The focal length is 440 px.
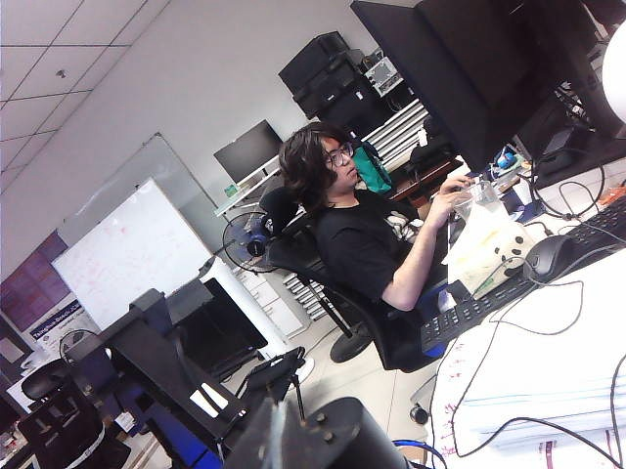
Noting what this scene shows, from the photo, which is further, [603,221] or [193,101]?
[193,101]

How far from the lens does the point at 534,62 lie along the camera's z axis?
88.4 centimetres

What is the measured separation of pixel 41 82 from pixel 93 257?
1453 millimetres

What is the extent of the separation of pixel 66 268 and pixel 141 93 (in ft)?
5.49

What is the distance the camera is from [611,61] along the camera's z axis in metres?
0.63

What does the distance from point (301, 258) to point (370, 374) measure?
3.874 ft

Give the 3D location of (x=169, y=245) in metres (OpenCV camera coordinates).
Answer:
(-1.236, 0.105, 3.697)

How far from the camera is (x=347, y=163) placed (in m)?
1.50

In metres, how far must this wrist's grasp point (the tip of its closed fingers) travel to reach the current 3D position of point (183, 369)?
0.31

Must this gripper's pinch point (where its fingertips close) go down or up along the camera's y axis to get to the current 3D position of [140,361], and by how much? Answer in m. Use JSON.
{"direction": "down", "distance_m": 0.072}

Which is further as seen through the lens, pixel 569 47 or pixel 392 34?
pixel 569 47

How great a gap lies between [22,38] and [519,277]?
3.16 meters

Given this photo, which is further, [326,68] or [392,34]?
[326,68]

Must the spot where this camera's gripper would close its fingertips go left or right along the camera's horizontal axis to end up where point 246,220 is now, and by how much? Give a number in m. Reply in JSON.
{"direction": "left", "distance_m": 0.454}

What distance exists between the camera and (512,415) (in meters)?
0.47

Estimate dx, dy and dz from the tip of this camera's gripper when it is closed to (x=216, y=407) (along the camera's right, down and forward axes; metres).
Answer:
(-0.072, 0.101, 0.257)

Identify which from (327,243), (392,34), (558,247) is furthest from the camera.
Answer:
(327,243)

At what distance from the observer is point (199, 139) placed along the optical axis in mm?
3666

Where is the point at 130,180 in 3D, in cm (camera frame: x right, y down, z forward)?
(-163.8, -46.1, 388.9)

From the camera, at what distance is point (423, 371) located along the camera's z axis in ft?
6.98

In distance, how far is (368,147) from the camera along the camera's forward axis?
2598 mm

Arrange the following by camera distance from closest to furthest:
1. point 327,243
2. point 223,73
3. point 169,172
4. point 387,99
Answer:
point 327,243 → point 387,99 → point 223,73 → point 169,172

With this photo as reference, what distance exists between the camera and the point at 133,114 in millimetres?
3731

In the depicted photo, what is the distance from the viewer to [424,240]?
132.4 cm

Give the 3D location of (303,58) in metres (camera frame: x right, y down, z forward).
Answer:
(-0.105, -1.231, 3.136)

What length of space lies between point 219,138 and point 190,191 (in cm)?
54.4

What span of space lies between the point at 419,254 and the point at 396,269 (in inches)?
3.50
